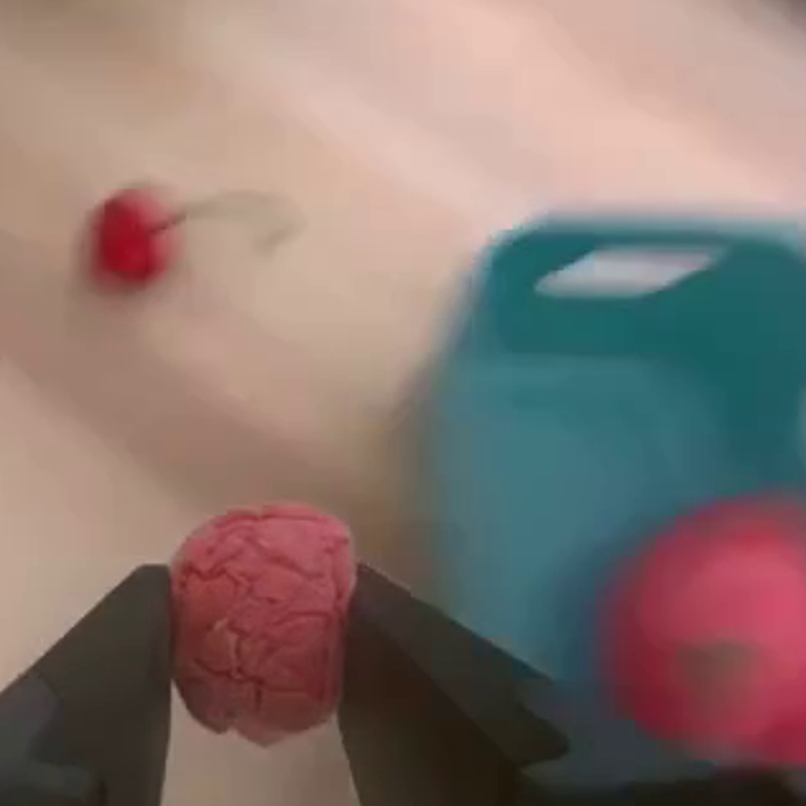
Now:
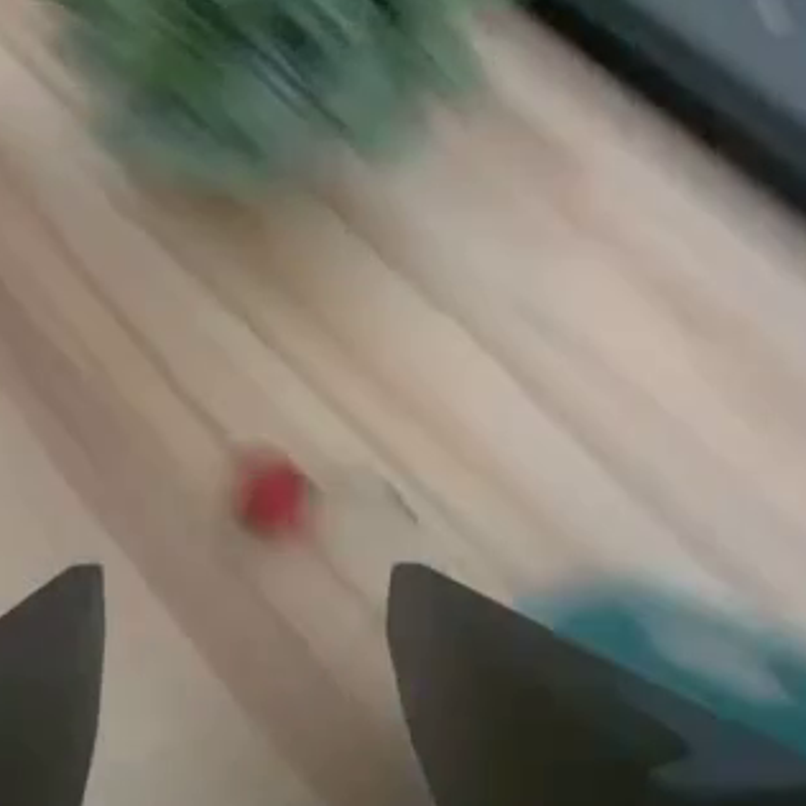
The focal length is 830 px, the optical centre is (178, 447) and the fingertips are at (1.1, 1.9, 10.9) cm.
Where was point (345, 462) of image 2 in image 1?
[204, 190]
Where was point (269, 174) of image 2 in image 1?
out of view
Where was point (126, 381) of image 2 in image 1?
out of view
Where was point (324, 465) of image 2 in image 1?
[180, 195]
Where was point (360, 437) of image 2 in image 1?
[210, 168]
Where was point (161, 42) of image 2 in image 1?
out of view
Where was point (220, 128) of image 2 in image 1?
out of view
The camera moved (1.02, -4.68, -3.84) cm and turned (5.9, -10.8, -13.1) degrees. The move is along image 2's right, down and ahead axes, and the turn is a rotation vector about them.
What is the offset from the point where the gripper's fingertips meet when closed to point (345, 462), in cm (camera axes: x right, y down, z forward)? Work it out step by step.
In image 1: (204, 190)
Lens distortion: small
Without the rotation = (204, 190) rotated by (-5.9, 10.8, 13.1) degrees = (408, 305)
Parallax in y = 305 - 462 = -157 px
Pixels from centre = 305 - 447 = -142 px
Depth = (focal length * move down - pixels from centre * move ahead) / parallax = (830 * (-4.68) - (-142) * (-3.84)) / (-157) = (-3884.4 - 545.28) / (-157) = -4429.68 / (-157) = 28.2 cm
Right of the camera = (x - centre x) * depth / focal length = (345 - 178) * 28.2 / 830 = 5.7 cm
Down from the camera = (y - centre y) * depth / focal length = (462 - 447) * 28.2 / 830 = 0.5 cm
From the fingertips = (right, down, depth) - fingertips = (5.7, 0.5, 28.2) - (1.1, 1.9, 10.9) = (4.6, -1.4, 17.3) cm
Between the fingers? no
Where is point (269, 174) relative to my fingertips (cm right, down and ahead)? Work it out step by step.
In image 1: out of view, so can't triangulate
Depth ≈ 25.9 cm
Right of the camera = (x - centre x) * depth / focal length = (269 - 178) * 25.9 / 830 = 2.8 cm
Down from the camera = (y - centre y) * depth / focal length = (174 - 447) * 25.9 / 830 = -8.5 cm
From the fingertips = (right, down, depth) - fingertips = (2.8, -8.5, 25.9) - (1.1, 1.9, 10.9) = (1.7, -10.4, 15.0) cm
Between the fingers? no
